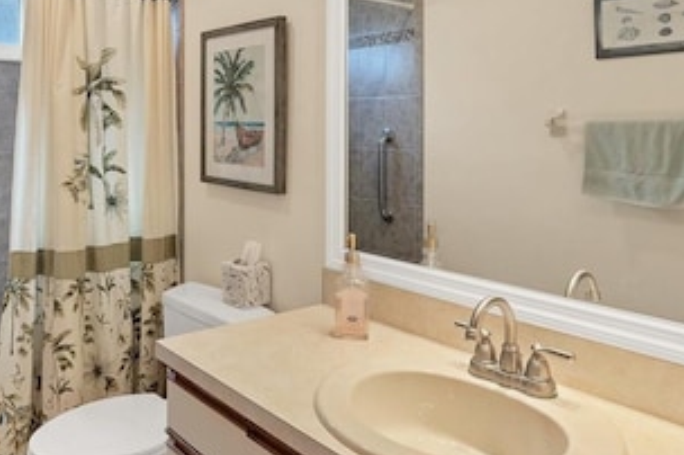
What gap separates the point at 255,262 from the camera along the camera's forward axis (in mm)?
1931

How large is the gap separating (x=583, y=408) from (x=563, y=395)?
6cm

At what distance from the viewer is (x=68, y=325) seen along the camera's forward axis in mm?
2079

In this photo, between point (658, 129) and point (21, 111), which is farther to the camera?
point (21, 111)

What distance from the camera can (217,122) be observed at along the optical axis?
80.5 inches

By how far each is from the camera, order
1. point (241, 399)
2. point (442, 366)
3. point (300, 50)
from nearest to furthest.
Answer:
1. point (241, 399)
2. point (442, 366)
3. point (300, 50)

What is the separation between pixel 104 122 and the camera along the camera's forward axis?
2063mm

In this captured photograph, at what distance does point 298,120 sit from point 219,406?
0.89 m

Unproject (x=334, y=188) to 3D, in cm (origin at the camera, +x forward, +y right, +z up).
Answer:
(170, -4, 12)

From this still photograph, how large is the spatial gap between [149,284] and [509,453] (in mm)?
1481

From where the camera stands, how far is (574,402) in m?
1.25

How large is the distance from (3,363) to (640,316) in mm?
1912

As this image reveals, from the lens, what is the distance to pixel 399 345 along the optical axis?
1476mm

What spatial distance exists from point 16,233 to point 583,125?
178cm

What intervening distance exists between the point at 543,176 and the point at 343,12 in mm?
681

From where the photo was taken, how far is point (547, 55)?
1.31 metres

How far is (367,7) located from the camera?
1.57m

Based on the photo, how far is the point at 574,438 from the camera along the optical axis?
1.10 metres

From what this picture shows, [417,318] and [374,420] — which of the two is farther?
[417,318]

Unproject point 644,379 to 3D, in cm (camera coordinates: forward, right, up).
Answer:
(124, 51, -25)

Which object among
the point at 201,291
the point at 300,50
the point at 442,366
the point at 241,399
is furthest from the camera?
the point at 201,291

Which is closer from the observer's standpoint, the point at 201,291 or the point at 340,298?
the point at 340,298

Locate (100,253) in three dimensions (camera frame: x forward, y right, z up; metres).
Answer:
(2.12, -0.93, -0.10)
